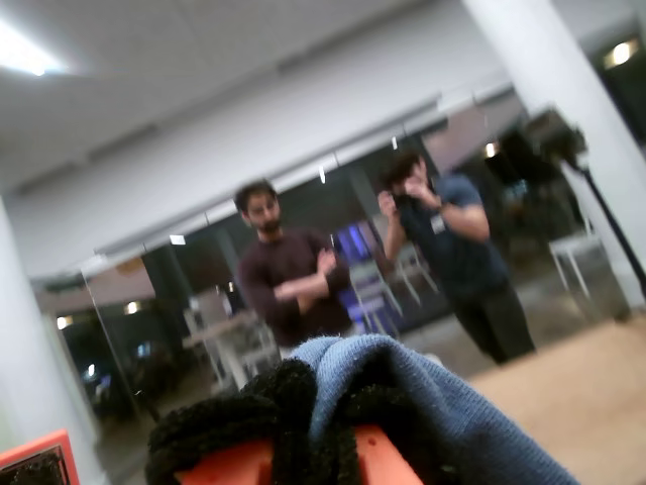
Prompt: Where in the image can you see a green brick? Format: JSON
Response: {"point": null}

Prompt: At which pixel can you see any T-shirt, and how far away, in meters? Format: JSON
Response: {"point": [433, 405], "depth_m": 0.10}

